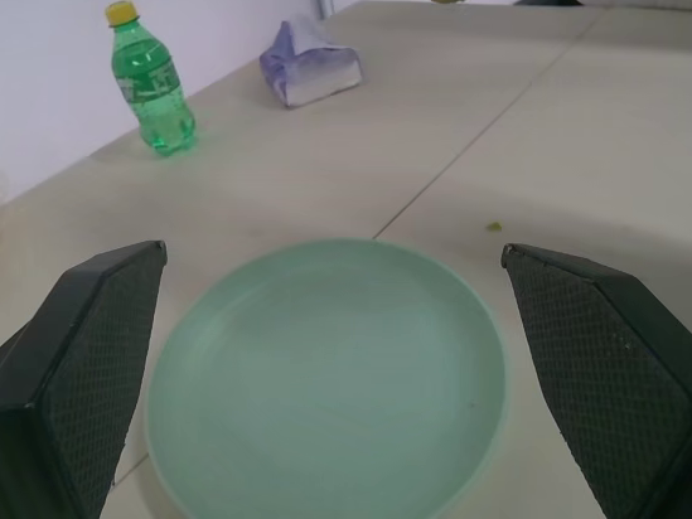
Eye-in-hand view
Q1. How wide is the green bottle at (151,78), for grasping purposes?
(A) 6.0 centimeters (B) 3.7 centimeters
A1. A

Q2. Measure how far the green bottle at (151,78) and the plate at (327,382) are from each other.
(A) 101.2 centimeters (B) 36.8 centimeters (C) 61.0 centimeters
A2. B

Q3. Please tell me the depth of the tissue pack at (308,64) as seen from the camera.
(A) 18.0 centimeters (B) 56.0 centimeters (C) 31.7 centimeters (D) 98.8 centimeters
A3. B

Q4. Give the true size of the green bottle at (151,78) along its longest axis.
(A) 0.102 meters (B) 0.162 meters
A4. B

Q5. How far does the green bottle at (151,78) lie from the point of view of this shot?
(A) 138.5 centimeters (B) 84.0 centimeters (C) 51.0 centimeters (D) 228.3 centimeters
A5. C

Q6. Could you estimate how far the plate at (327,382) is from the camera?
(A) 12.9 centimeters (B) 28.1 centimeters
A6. B

